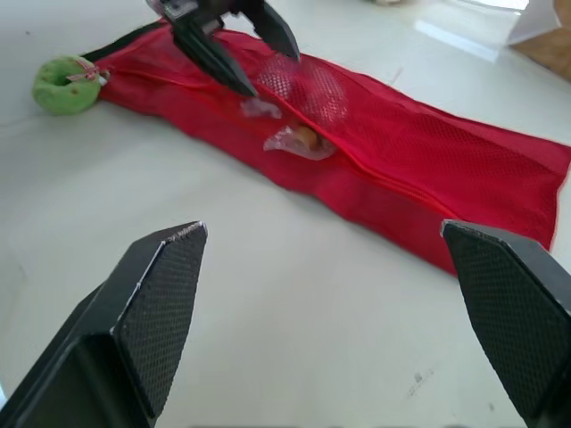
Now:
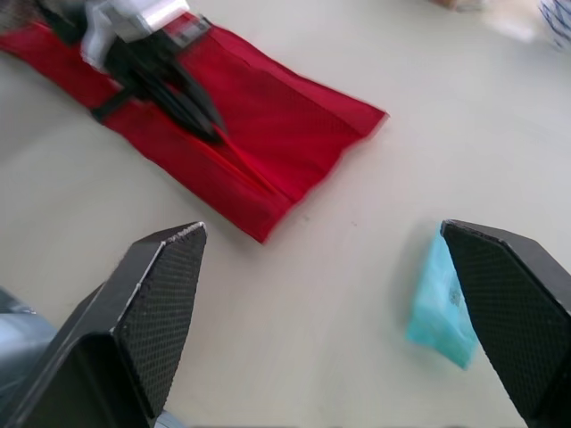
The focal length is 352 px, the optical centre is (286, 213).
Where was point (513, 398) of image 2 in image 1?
on the gripper
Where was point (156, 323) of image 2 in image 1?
on the gripper
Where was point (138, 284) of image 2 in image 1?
on the gripper
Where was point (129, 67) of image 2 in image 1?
moved
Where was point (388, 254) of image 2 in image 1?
out of view
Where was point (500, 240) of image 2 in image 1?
on the gripper
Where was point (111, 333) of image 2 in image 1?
on the gripper
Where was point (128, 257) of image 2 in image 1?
on the gripper
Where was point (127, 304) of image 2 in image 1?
on the gripper
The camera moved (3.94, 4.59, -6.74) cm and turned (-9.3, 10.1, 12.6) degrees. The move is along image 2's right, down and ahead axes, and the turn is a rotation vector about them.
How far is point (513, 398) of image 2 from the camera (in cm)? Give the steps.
Match in image 1: it moves with the camera, so can't triangulate
Depth ≈ 7.1 cm
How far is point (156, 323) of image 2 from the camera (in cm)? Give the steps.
Match in image 1: it moves with the camera, so can't triangulate
Depth ≈ 6.8 cm
